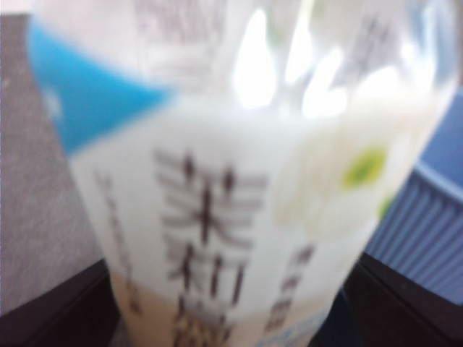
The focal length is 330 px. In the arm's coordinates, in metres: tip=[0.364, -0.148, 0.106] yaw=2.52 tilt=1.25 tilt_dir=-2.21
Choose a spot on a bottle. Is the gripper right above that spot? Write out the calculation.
Bottle: pixel (239, 181)
Spot straight below the gripper: (239, 252)
Gap right in the picture ≈ -0.002 m
Gap up in the picture ≈ 0.001 m
Picture right, in the arm's axes = (cos(yaw), sin(yaw)) = (cos(2.52), sin(2.52)) = (-0.813, 0.582)
Picture up, in the arm's axes = (-sin(yaw), cos(yaw)) = (-0.582, -0.813)
Move = gap right * picture right + gap up * picture up = -0.002 * (-0.813, 0.582) + 0.001 * (-0.582, -0.813) = (0.001, -0.002) m
Target = tip + move = (0.364, -0.148) + (0.001, -0.002) = (0.365, -0.150) m
Distance to move = sqrt(0.001^2 + (-0.002)^2) = 0.002 m
Lined up (within 0.02 m)? 0.002 < 0.02, so yes
